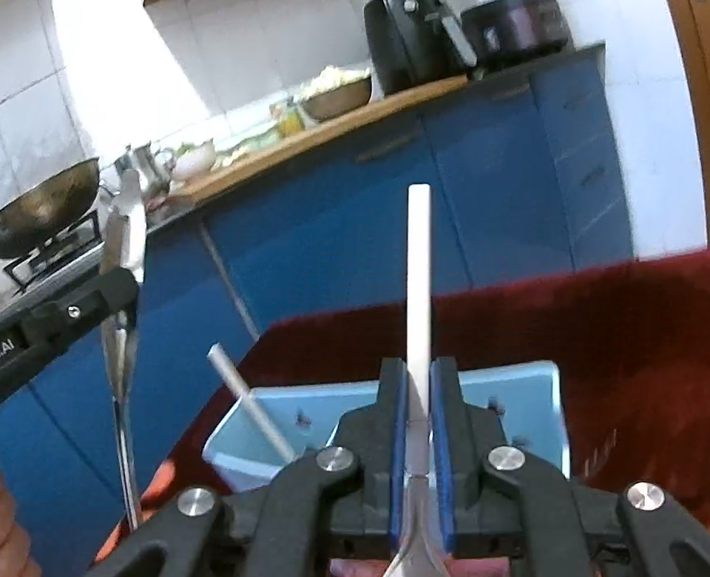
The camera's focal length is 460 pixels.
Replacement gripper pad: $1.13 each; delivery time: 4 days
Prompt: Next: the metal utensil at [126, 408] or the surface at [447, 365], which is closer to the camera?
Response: the surface at [447, 365]

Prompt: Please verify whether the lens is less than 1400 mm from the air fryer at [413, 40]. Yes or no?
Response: yes

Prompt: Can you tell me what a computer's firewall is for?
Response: Blocking unwanted network traffic

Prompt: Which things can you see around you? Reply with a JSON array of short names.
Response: ["light blue container", "white-handled utensil", "metal utensil", "dark red cloth", "blue cabinets", "wok", "gas stove", "metal pot", "bowl of food", "black kitchen appliances", "tiled wall"]

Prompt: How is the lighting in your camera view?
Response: Bright, with an overexposed patch at upper left

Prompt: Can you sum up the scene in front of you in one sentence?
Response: In a kitchen with blue cabinets, a black gripper holds a utensil with a white handle over a light blue container on a dark red cloth, while another gripper at the left holds a shiny metal utensil.

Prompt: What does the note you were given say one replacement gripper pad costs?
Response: One replacement gripper pad costs $1.13.

